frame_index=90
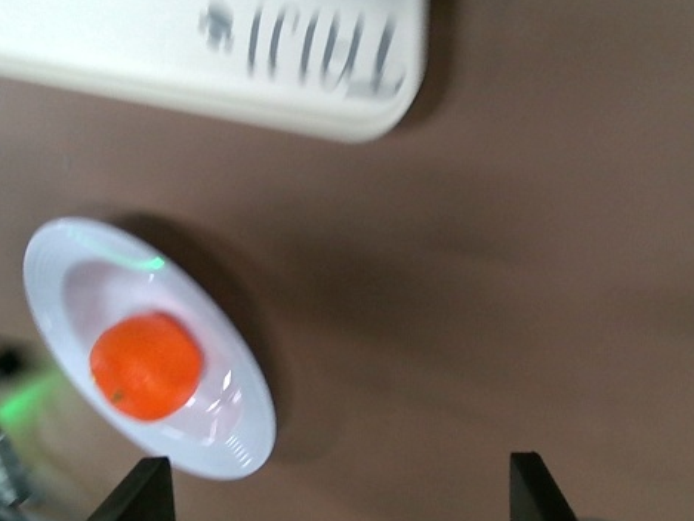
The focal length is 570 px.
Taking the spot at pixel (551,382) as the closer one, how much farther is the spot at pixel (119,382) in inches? Roughly 4.0 in.
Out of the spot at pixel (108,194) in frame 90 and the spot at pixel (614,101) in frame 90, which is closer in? The spot at pixel (614,101) in frame 90.
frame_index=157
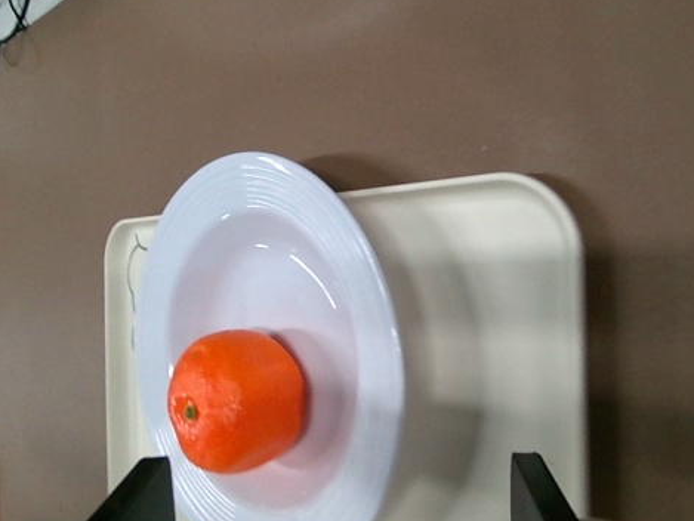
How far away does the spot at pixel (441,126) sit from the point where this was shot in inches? Roughly 10.5 in.
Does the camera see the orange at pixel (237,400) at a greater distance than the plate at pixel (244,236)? No.
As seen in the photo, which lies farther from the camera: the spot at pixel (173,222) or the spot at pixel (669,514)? The spot at pixel (173,222).
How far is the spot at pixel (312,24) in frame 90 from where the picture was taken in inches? Roughly 9.7 in.
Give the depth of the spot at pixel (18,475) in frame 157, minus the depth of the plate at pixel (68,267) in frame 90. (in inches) 10.1 in.
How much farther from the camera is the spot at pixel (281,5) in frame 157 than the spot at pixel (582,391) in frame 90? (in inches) 2.6 in.
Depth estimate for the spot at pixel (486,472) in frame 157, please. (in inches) Roughly 9.8 in.
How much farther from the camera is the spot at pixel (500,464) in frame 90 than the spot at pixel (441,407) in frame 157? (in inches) 2.6 in.
